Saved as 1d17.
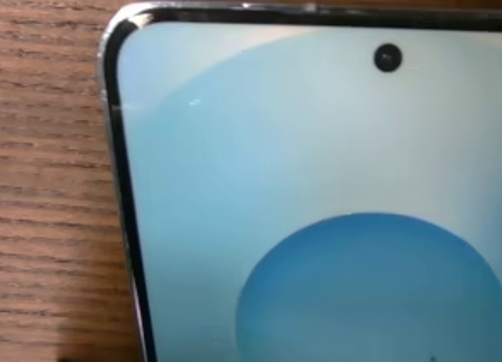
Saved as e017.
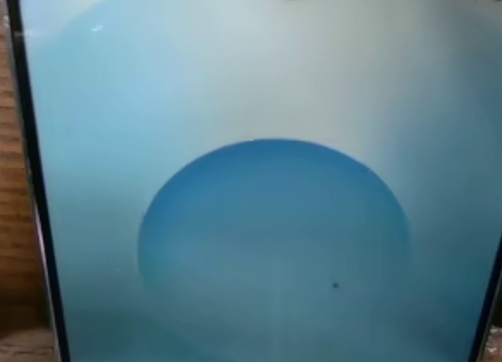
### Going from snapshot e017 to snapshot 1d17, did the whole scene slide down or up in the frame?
Down

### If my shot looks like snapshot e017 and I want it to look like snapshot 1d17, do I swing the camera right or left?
Left

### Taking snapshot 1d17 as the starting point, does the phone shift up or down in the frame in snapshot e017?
Up

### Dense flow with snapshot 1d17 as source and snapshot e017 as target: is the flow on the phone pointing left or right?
Left

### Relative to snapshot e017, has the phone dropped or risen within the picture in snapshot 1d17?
Dropped

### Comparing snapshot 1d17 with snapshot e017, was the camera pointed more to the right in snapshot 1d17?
No

